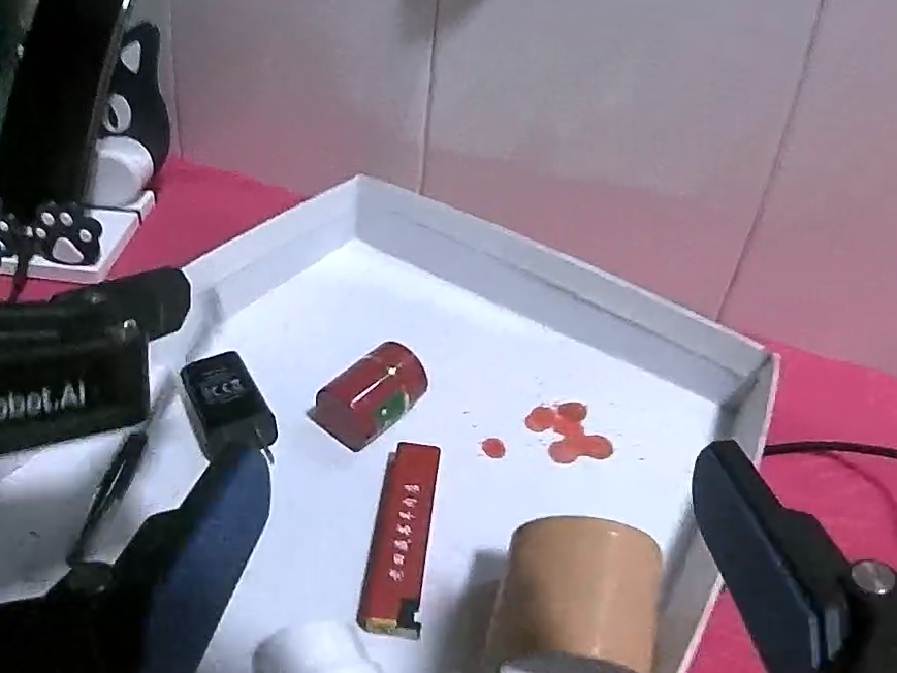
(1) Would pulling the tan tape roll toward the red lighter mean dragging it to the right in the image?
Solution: no
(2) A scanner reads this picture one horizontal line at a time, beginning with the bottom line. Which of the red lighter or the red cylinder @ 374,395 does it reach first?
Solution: the red lighter
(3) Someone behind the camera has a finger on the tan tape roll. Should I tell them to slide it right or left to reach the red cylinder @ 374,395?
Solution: left
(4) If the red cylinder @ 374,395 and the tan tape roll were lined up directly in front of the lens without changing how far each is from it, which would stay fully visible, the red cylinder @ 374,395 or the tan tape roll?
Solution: the tan tape roll
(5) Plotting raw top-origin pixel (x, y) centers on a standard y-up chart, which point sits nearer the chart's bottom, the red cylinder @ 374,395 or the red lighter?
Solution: the red cylinder
